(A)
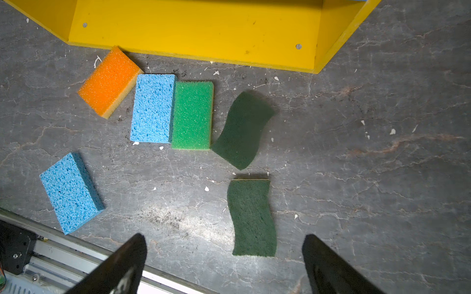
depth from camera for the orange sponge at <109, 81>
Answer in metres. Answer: 0.314 m
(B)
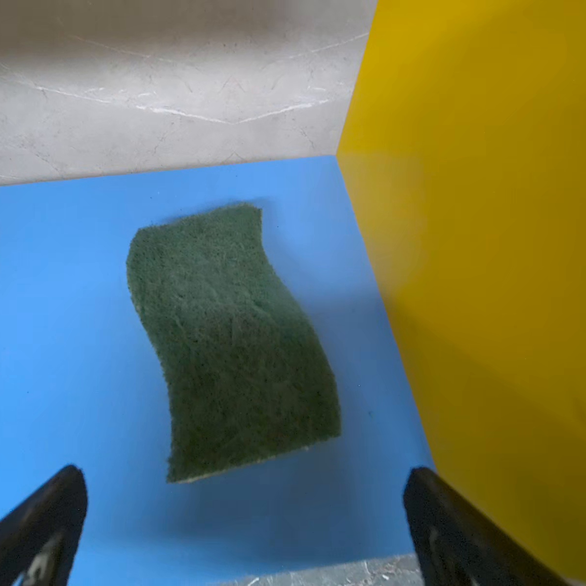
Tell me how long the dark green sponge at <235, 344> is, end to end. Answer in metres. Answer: 0.111 m
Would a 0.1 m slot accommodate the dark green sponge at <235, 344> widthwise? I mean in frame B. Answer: Yes
